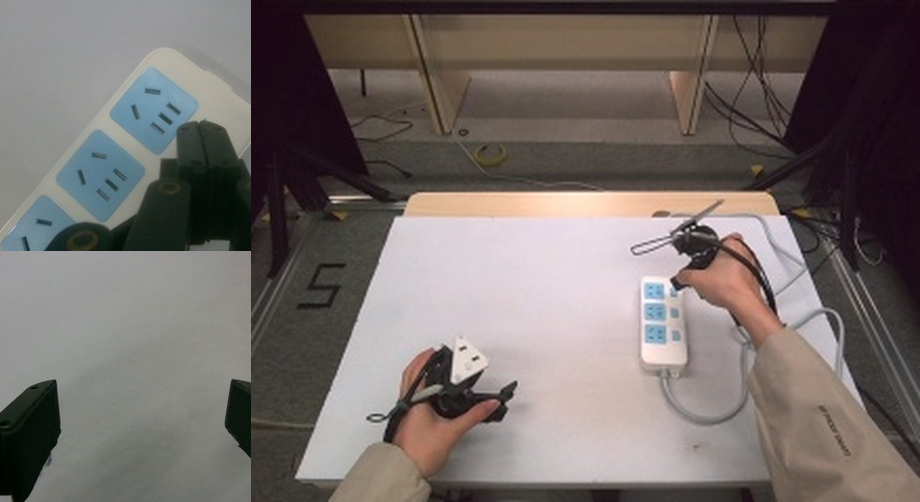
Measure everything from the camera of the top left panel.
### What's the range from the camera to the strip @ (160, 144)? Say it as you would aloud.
Thirteen centimetres.

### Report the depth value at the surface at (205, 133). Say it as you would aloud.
Ten centimetres.

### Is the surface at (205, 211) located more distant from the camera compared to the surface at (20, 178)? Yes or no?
No.

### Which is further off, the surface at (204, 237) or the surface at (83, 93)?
The surface at (83, 93).

